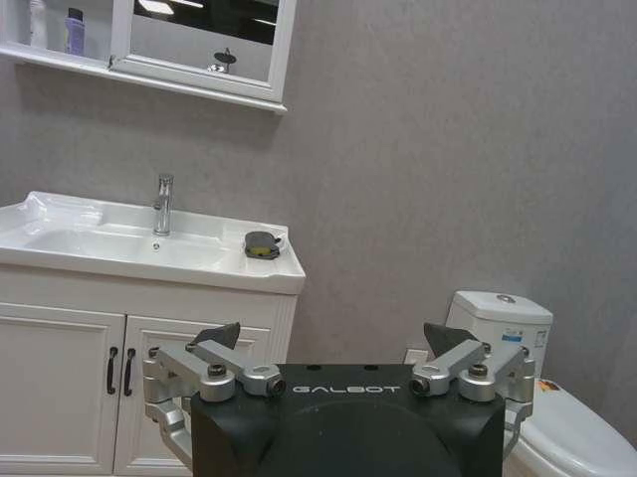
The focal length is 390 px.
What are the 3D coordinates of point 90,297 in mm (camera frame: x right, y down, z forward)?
(-494, 124, 852)

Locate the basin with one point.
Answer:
(198, 268)

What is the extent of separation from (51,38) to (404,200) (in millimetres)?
1201

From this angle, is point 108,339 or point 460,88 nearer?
point 108,339

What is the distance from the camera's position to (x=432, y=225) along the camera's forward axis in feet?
4.721

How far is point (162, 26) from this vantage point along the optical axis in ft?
3.579

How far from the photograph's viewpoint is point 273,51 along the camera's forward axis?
111.8 centimetres

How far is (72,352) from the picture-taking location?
2.890 ft

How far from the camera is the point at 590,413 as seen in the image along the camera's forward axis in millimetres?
1243

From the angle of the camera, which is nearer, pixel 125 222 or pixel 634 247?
pixel 125 222

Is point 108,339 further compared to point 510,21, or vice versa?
point 510,21

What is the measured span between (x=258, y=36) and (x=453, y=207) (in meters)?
0.882

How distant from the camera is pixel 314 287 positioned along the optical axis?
1431mm

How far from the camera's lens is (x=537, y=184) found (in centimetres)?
145.9

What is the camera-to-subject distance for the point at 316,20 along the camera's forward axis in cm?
121.3

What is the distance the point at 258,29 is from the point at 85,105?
1.893ft

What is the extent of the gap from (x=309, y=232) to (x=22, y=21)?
3.388 feet

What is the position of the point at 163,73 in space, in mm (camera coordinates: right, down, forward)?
(-421, -475, 1083)

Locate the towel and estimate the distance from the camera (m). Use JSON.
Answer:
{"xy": [262, 244], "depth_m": 1.164}
